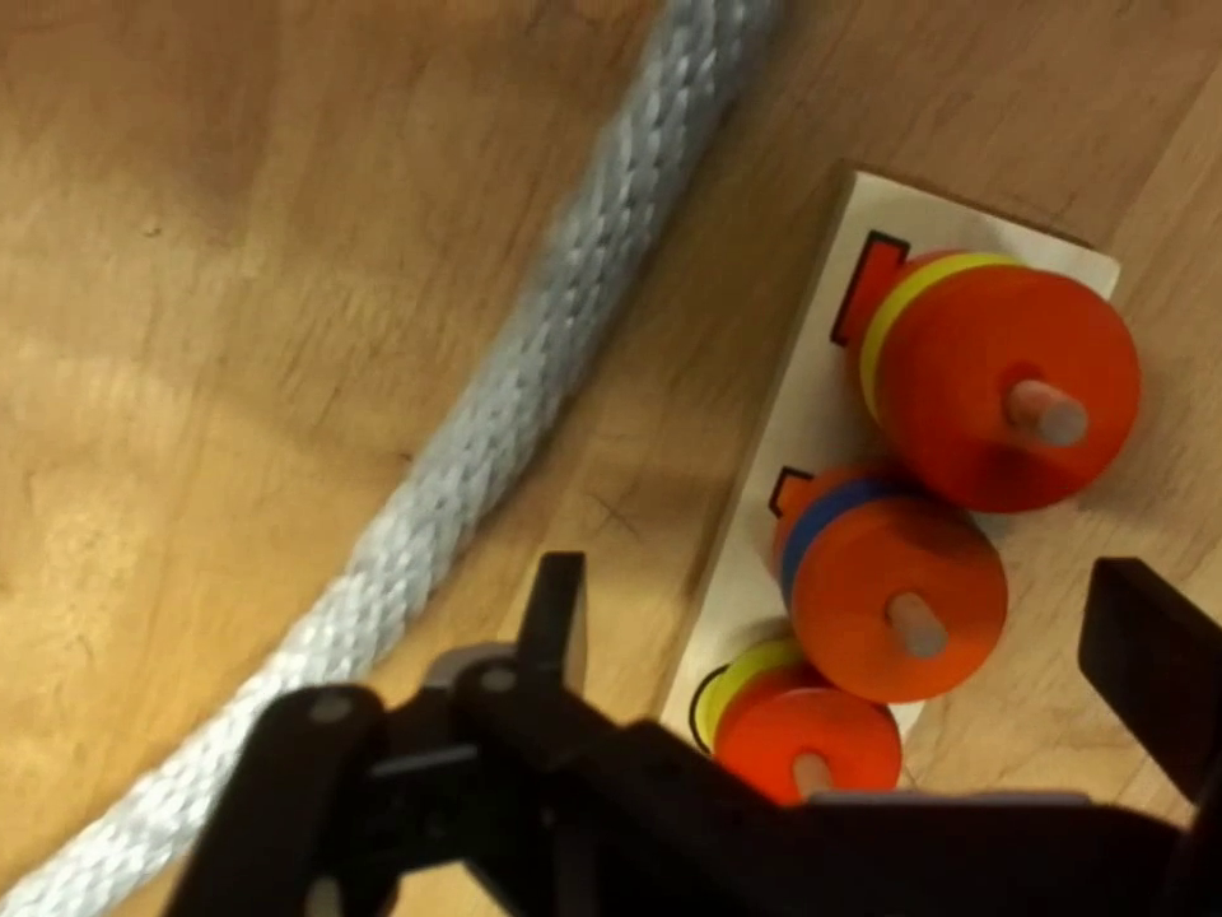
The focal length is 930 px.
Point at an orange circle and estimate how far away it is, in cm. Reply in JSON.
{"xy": [1008, 326], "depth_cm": 13.9}
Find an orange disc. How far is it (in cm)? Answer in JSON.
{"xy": [793, 717], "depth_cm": 17.9}
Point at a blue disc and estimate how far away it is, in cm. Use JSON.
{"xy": [861, 492], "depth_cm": 17.0}
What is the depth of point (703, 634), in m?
0.20
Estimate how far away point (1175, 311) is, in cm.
18.9
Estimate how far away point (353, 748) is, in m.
0.10
